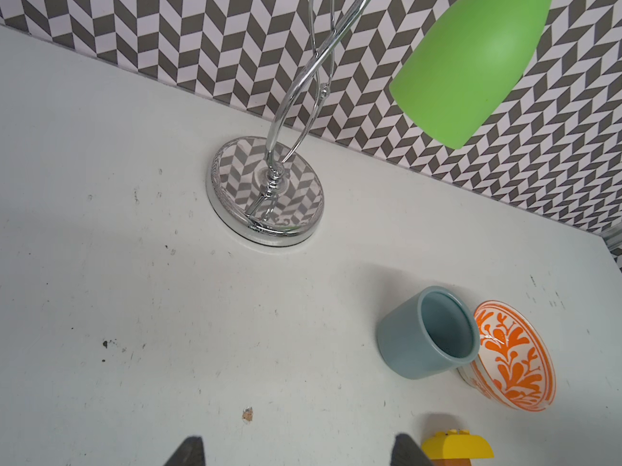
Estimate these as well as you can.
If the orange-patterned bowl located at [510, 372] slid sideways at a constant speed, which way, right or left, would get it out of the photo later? left
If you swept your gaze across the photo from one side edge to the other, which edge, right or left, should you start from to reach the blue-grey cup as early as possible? right
